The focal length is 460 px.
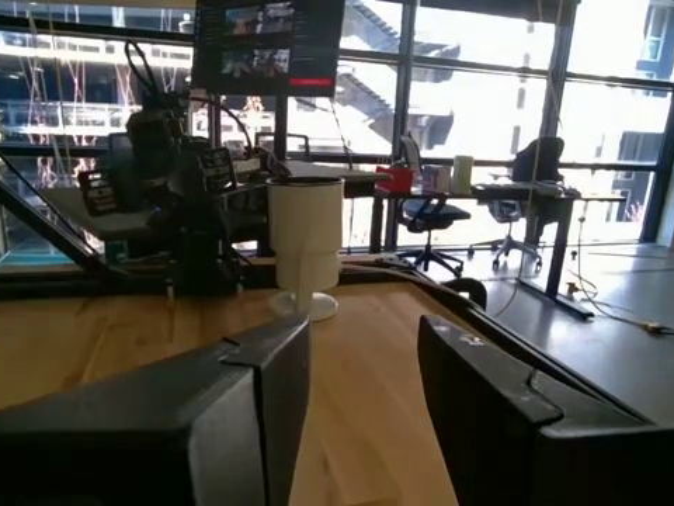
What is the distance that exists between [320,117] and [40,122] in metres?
1.91

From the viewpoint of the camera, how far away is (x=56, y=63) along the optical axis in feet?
9.60

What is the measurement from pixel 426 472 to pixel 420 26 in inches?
144.44

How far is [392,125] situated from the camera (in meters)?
3.54

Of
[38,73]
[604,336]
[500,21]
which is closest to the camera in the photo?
[604,336]

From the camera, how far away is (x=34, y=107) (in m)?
2.97

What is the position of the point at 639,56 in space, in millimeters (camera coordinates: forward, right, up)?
(4059, 2679, 1735)

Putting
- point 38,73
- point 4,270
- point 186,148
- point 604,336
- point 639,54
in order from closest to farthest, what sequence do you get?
1. point 186,148
2. point 4,270
3. point 604,336
4. point 38,73
5. point 639,54

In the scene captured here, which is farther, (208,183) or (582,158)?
(582,158)

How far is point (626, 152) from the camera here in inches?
168.92

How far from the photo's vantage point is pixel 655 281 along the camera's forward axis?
12.049 feet

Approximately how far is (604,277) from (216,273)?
378.3 centimetres

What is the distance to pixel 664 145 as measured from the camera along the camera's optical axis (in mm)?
4364

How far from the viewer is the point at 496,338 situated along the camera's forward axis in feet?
2.01

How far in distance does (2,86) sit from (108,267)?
10.047ft

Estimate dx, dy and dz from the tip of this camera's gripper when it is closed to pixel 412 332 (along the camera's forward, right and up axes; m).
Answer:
(0.522, 0.095, -0.091)

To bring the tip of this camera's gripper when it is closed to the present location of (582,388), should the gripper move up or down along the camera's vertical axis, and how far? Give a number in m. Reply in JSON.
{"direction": "down", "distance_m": 0.123}

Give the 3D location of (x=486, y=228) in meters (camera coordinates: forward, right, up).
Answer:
(3.827, 1.248, 0.204)

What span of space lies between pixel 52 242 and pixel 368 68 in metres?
3.11

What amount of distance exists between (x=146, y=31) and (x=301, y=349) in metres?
3.50

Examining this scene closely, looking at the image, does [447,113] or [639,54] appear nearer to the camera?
[447,113]

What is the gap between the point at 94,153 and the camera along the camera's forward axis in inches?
122.38

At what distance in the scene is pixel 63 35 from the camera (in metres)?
2.89

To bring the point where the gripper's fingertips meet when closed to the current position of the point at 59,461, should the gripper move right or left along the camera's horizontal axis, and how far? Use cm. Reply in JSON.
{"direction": "left", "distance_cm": 3.0}

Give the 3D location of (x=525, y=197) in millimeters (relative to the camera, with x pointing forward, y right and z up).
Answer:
(2822, 1162, 341)

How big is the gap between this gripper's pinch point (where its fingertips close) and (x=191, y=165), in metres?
0.49

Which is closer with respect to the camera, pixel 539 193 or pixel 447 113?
pixel 539 193
